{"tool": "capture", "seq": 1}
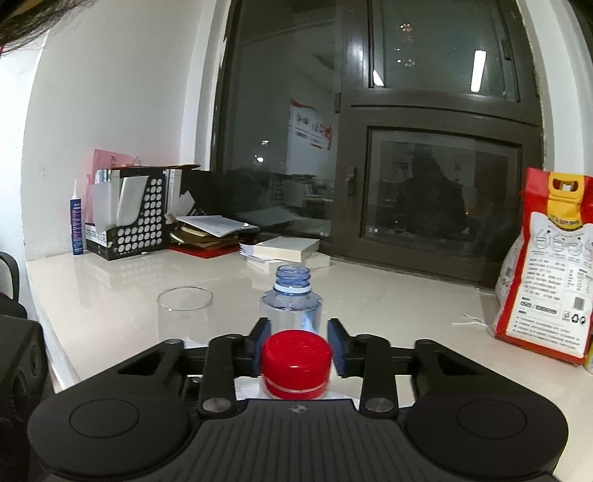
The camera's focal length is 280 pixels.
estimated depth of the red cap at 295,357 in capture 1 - 0.098 meters
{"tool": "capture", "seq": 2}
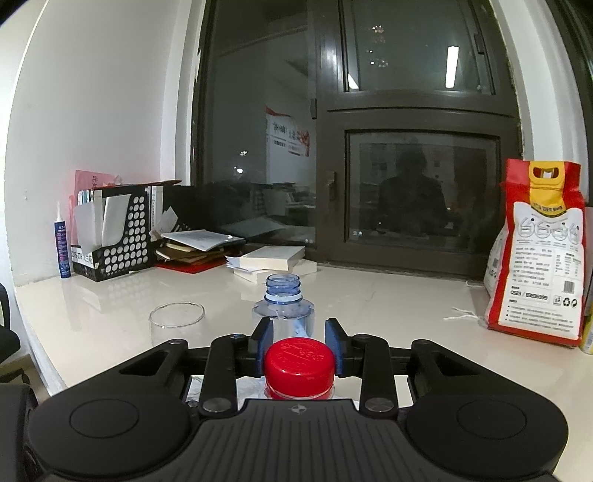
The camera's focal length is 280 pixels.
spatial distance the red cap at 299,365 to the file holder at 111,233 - 0.920 meters
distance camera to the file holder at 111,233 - 0.758 meters
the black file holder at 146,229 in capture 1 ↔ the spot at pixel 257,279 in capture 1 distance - 0.484 meters
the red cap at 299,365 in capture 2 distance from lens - 0.096 meters
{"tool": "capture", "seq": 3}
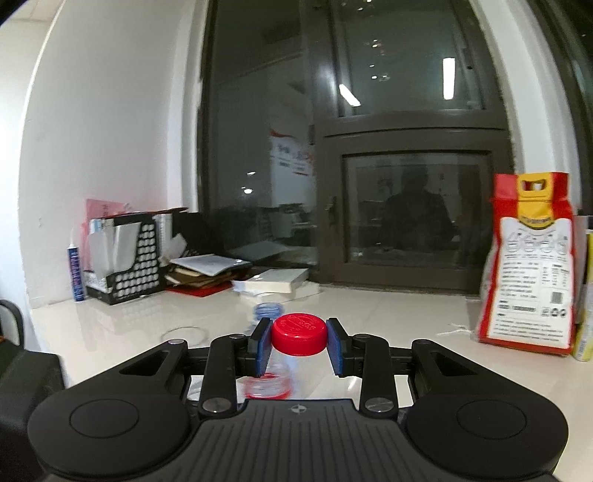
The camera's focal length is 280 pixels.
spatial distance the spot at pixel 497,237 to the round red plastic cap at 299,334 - 0.568 meters
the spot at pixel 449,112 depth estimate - 0.714 meters
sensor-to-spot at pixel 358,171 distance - 0.918 meters
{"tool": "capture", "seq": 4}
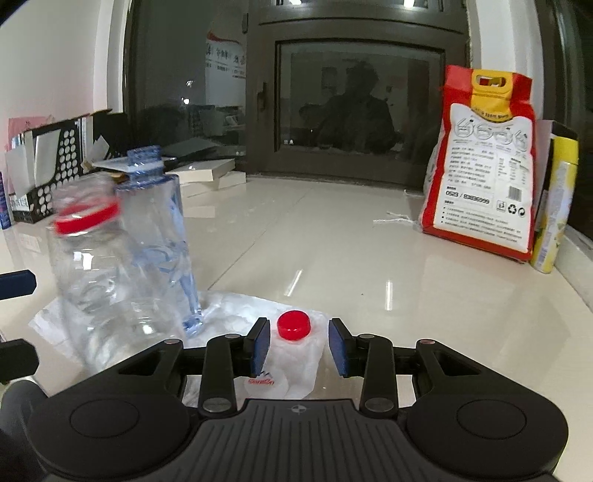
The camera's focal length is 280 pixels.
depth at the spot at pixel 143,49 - 0.791 meters
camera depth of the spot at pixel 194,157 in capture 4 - 0.982 meters
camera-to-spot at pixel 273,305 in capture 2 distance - 0.226 meters
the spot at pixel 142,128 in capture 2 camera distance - 1.011 meters
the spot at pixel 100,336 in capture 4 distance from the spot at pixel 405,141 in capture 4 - 0.872 meters
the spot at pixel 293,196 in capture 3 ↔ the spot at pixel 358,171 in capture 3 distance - 0.281 meters
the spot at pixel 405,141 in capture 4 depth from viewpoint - 0.752 meters
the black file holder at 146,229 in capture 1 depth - 0.874 meters
